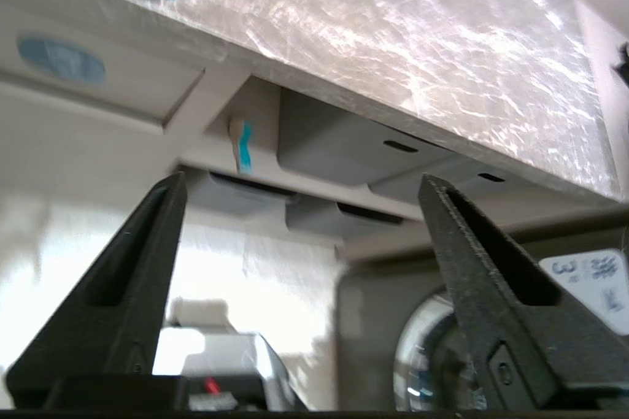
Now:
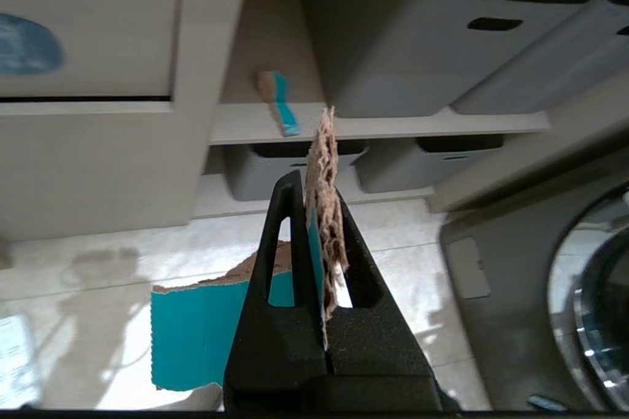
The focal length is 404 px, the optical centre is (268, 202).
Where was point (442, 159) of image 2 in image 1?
[353, 221]
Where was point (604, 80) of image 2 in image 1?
[473, 200]
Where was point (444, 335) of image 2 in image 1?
[322, 362]
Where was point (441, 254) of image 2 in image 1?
[334, 295]
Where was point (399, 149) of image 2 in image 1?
[322, 205]
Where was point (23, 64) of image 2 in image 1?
[70, 77]
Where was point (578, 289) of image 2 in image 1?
[421, 347]
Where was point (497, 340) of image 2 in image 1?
[356, 376]
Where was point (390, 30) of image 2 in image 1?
[333, 127]
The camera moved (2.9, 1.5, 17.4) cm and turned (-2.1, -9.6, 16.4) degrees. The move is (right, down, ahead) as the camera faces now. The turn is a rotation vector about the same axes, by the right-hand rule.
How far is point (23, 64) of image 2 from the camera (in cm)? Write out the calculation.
Match in image 1: (70, 77)
Lens distortion: small
Without the rotation = (70, 77) rotated by (2.1, 9.6, -16.4) degrees = (119, 118)
Shift in x = 119 - 23 = 96 px
Pixels from centre = 119 - 268 = -149 px
Depth = (focal length × move right - pixels from centre × move ahead) / shift = (404 × 2.9 - (-149) × 17.4) / 96 = (1171.6 - (-2592.6)) / 96 = 3764.2 / 96 = 39.2 cm
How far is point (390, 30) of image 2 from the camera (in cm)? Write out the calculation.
Match in image 1: (333, 127)
Lens distortion: small
Without the rotation = (333, 127) rotated by (2.1, 9.6, -16.4) degrees = (377, 83)
Shift in y = 83 - 30 = 53 px
Pixels from centre = 83 - 202 = -119 px
Depth = (focal length × move down - pixels from centre × move ahead) / shift = (404 × 1.5 - (-119) × 17.4) / 53 = (606 - (-2070.6)) / 53 = 2676.6 / 53 = 50.5 cm
